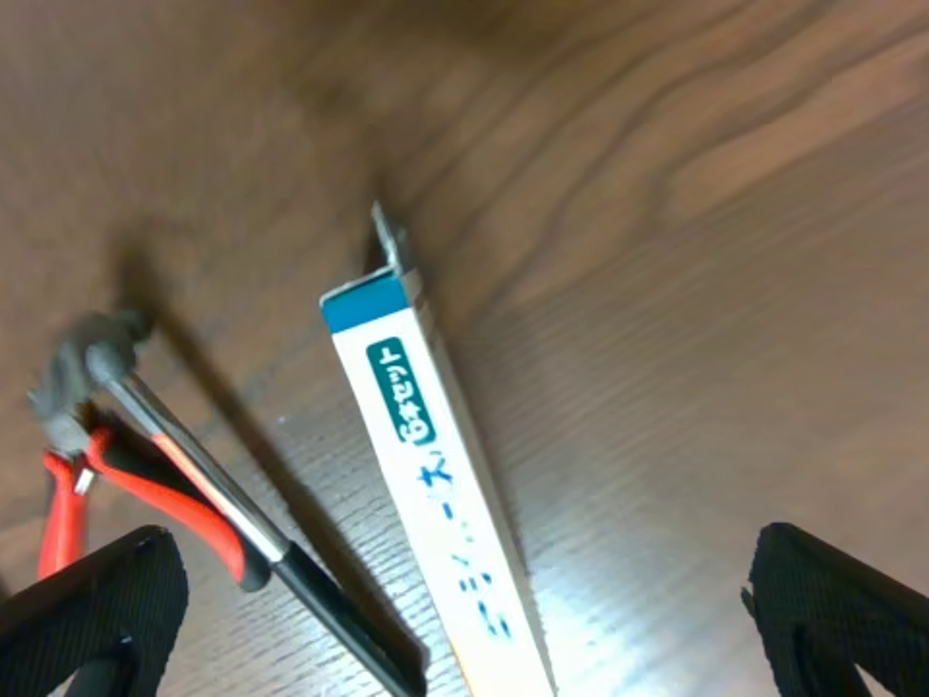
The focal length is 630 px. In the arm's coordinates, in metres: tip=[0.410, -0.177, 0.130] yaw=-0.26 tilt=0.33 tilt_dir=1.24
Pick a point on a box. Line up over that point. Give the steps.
Box: pixel (432, 486)
Where the gripper would land: (449, 454)
Error right in the image: about -0.004 m
Error up in the image: about -0.010 m
Image right, in the arm's axes = (cos(yaw), sin(yaw)) = (cos(-0.26), sin(-0.26)) = (0.966, -0.257)
Image up, in the arm's axes = (-sin(yaw), cos(yaw)) = (0.257, 0.966)
Move = error right * image right + error up * image up = -0.004 * (0.966, -0.257) + (-0.010) * (0.257, 0.966) = (-0.006, -0.009) m
Target = tip + move = (0.410, -0.177) + (-0.006, -0.009) = (0.404, -0.186) m
Length of the move = sqrt((-0.006)^2 + (-0.009)^2) = 0.011 m
Lined up already (within 0.02 m)? 0.011 < 0.02, so yes
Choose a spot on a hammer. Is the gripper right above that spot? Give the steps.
Hammer: pixel (211, 486)
Where the gripper would land: (449, 454)
Error right in the image: about -0.080 m
Error up in the image: about -0.025 m
Image right, in the arm's axes = (cos(yaw), sin(yaw)) = (cos(-0.26), sin(-0.26)) = (0.966, -0.257)
Image up, in the arm's axes = (-sin(yaw), cos(yaw)) = (0.257, 0.966)
Move = error right * image right + error up * image up = -0.080 * (0.966, -0.257) + (-0.025) * (0.257, 0.966) = (-0.084, -0.004) m
Target = tip + move = (0.410, -0.177) + (-0.084, -0.004) = (0.326, -0.181) m
Length of the move = sqrt((-0.084)^2 + (-0.004)^2) = 0.084 m
Lined up (within 0.02 m)? 0.084 >= 0.02, so no
